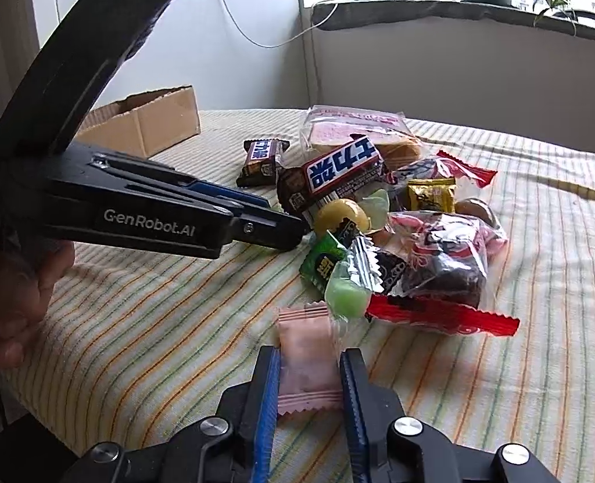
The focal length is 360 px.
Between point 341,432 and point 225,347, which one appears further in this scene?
point 225,347

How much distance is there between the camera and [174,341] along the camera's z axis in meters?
0.140

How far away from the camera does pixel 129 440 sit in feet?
0.354

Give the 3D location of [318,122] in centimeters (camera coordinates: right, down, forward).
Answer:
(1.6, -9.3, 26.9)

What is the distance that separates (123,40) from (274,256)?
12.6 cm

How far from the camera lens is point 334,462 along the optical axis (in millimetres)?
92

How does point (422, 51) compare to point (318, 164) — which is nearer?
point (318, 164)

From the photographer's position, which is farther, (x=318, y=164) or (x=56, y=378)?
(x=318, y=164)

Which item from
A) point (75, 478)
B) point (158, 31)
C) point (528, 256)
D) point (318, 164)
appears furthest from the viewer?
point (158, 31)

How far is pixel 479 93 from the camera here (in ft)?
2.142

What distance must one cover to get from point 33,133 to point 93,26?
4.1cm

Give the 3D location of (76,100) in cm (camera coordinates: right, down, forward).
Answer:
(-7.4, -4.9, 9.7)

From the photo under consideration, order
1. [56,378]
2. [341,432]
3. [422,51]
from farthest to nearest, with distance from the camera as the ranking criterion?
[422,51] > [56,378] > [341,432]

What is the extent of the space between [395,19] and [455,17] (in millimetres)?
138

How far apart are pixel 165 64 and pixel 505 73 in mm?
659

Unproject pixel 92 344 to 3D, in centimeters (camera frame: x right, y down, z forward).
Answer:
(-9.5, 4.6, 14.1)

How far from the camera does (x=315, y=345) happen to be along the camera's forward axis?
0.409 ft

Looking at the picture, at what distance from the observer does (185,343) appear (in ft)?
0.452

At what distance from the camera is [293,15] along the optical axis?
0.765 m

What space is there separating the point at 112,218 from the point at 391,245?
0.105 meters

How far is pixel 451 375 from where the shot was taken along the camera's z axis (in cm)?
11.1

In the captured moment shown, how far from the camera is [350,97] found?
0.840 meters

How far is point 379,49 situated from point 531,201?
0.665m
